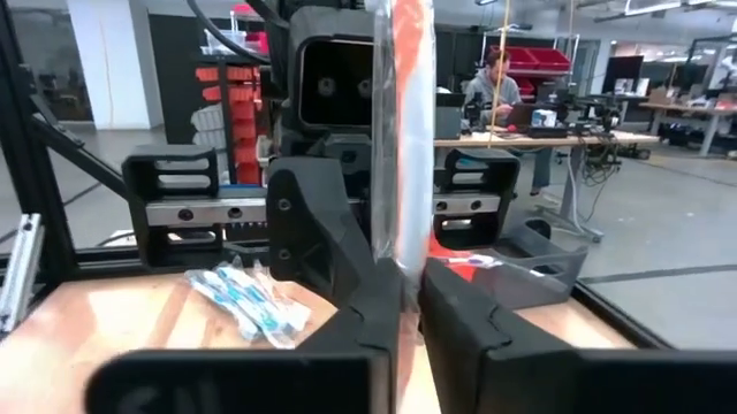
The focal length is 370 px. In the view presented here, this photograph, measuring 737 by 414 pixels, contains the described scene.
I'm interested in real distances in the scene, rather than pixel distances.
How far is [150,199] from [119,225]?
10.160ft

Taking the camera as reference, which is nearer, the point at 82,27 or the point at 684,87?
the point at 82,27

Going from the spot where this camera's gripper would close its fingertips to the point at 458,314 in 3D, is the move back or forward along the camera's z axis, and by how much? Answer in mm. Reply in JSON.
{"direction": "back", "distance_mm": 39}

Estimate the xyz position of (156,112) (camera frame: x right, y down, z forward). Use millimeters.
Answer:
(-2740, -1232, 4719)

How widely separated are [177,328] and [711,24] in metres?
6.728

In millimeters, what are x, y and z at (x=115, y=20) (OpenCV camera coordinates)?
(-2962, -2193, 4277)

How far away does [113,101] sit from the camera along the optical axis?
454.6 centimetres

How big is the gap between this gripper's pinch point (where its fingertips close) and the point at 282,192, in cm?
6.9

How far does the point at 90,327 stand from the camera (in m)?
0.443

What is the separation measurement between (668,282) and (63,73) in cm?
623.8

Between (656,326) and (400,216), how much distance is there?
90.86 inches

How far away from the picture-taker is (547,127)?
8.329 ft

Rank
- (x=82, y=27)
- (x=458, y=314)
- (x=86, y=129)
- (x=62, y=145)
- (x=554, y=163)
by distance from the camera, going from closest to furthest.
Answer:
1. (x=458, y=314)
2. (x=62, y=145)
3. (x=554, y=163)
4. (x=82, y=27)
5. (x=86, y=129)

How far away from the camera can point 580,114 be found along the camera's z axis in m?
2.890

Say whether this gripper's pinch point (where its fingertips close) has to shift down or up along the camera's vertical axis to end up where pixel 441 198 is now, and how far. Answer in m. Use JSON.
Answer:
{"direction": "up", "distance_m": 0.024}

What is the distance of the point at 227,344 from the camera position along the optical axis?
42.2 cm

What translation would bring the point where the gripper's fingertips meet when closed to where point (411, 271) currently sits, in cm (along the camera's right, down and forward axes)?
(0.0, -0.2, -1.3)

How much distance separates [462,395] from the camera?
0.224 ft

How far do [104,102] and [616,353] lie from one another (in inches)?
226.12

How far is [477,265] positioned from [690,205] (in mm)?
4315

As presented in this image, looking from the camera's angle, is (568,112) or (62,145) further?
(568,112)

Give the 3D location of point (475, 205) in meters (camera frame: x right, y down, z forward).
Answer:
(0.057, -0.002, 0.201)

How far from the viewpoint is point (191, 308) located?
0.484 meters

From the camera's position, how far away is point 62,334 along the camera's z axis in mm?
431

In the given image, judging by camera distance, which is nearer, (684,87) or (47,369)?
(47,369)

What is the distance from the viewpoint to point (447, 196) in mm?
195

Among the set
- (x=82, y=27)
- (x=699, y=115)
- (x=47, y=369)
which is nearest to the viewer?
(x=47, y=369)
